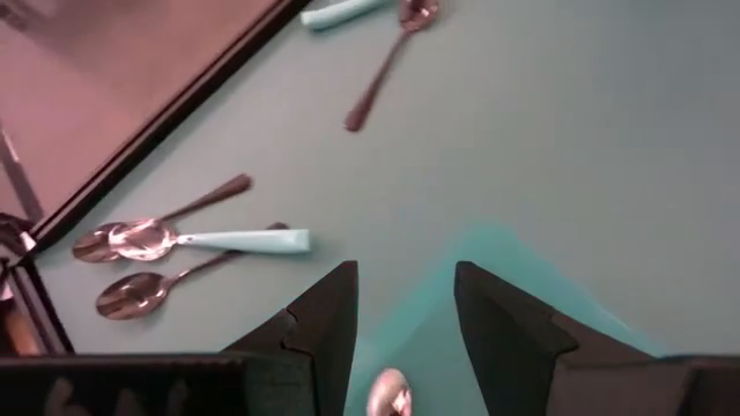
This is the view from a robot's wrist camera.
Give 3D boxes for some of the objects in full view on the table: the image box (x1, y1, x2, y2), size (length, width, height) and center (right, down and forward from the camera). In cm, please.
1. metal spoon: [109, 220, 311, 261], [19.0, 3.2, 1.8], [-13.9, 2.7, 32.2] cm

